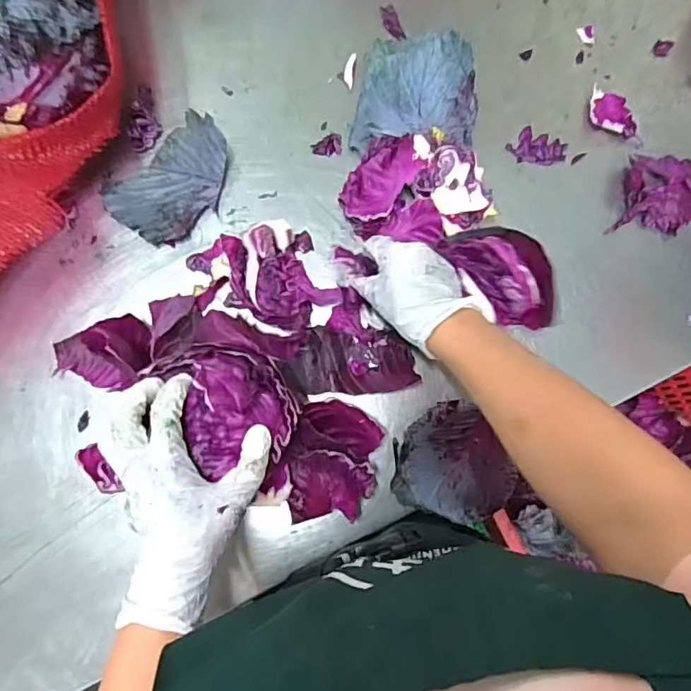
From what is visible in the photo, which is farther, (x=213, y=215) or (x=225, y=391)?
(x=213, y=215)

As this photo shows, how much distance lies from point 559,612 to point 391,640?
0.075 m

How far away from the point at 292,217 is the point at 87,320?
23.7 cm

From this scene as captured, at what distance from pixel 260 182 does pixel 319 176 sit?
0.064 meters

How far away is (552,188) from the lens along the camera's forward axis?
0.572m

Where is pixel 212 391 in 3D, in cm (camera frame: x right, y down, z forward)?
(-10.4, 3.6, 41.8)

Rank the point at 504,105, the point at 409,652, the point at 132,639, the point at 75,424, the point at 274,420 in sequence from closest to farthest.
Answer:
the point at 409,652 → the point at 132,639 → the point at 274,420 → the point at 75,424 → the point at 504,105

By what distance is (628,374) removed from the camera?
0.533m

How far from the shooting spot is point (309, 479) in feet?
1.735

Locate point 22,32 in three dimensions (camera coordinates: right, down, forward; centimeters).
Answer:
(-25.9, -25.1, 42.9)

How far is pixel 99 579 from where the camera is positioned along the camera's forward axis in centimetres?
51.7

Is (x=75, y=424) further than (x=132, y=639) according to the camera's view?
Yes

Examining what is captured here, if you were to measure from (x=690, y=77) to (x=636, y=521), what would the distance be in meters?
0.529

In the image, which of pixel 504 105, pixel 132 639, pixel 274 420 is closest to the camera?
pixel 132 639

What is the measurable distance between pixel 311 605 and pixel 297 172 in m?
0.434

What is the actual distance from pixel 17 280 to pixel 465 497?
49.7 centimetres

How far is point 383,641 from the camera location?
24.3cm

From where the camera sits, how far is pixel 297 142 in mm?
577

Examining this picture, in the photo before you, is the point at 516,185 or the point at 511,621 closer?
the point at 511,621

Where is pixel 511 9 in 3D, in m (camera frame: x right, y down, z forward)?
(0.185, -0.376, 0.599)

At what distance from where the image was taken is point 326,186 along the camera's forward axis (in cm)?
57.3

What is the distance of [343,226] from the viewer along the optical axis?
0.567 meters

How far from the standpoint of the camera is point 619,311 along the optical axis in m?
0.556
